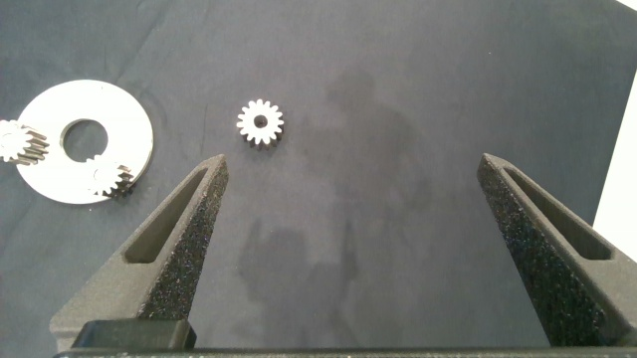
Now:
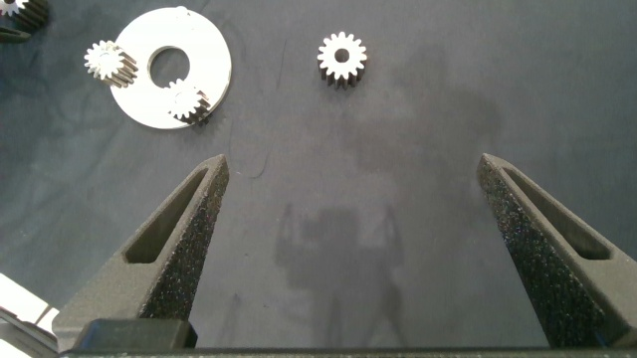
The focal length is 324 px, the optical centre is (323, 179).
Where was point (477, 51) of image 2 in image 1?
[381, 106]
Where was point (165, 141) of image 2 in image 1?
[86, 216]
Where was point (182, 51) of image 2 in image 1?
[98, 122]
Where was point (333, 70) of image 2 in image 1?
[254, 135]
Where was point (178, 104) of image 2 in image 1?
[98, 181]
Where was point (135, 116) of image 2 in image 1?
[49, 194]
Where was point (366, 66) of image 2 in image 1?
[285, 127]
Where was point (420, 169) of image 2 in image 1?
[343, 216]
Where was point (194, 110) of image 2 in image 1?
[116, 185]
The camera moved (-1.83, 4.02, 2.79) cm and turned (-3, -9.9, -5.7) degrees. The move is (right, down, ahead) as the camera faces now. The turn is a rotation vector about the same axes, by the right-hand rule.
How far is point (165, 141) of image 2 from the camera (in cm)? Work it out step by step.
Same point in image 1: (86, 216)
Lens distortion: small
With the camera's turn undone = (86, 216) rotated by (3, 9.9, 5.7) degrees = (162, 177)
Parallax in y = 177 - 141 = 36 px
Pixels from centre = 177 - 179 = -2 px
Depth = (focal length * move down - pixels from centre * move ahead) / parallax = (324 * 4.02 - (-2) * 2.79) / 36 = (1302.48 - (-5.58)) / 36 = 1308.06 / 36 = 36.3 cm
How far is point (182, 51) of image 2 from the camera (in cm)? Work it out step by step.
Same point in image 1: (98, 122)
Lens distortion: small
With the camera's turn undone = (98, 122) rotated by (3, 9.9, 5.7) degrees = (177, 93)
Parallax in y = 93 - 51 = 42 px
Pixels from centre = 93 - 179 = -86 px
Depth = (focal length * move down - pixels from centre * move ahead) / parallax = (324 * 4.02 - (-86) * 2.79) / 42 = (1302.48 - (-239.94)) / 42 = 1542.42 / 42 = 36.7 cm
